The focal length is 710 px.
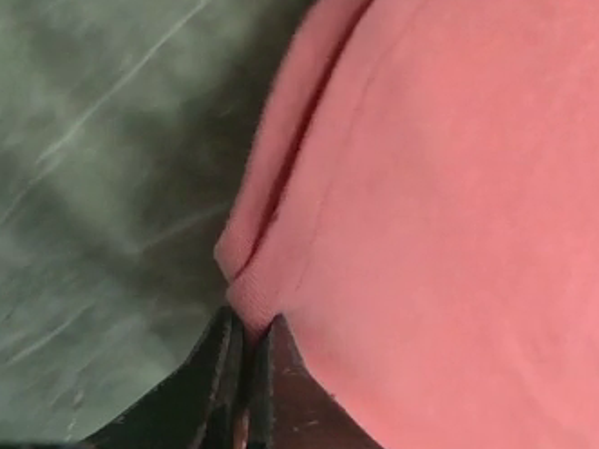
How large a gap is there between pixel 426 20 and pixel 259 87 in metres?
0.047

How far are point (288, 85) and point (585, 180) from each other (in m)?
0.130

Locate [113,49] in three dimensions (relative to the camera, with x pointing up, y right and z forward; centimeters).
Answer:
(3.9, -4.2, 15.9)

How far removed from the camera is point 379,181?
19.7 cm

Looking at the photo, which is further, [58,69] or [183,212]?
[183,212]

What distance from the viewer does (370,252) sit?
0.668 feet

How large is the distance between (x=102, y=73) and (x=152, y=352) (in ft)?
0.261

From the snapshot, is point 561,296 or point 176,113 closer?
point 176,113

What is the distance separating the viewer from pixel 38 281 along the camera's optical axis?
0.170 metres

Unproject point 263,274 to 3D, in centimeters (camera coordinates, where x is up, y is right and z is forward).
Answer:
(-1.1, -0.8, 16.2)

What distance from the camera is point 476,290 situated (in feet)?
0.776

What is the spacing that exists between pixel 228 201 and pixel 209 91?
0.032 metres

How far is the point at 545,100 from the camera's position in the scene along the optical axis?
0.221 meters

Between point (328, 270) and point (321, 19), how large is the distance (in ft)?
0.217

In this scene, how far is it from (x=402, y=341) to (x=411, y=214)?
0.042 m

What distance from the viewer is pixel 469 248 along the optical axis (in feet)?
0.745

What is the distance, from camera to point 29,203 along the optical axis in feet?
0.530

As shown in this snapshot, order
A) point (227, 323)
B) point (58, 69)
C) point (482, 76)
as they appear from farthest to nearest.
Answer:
point (482, 76)
point (58, 69)
point (227, 323)

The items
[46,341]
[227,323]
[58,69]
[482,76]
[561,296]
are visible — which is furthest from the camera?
[561,296]

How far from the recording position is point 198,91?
0.175 metres

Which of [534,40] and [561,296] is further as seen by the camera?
[561,296]

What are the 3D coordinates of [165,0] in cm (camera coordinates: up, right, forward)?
(5.1, -3.0, 16.1)

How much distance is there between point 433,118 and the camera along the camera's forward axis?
200mm
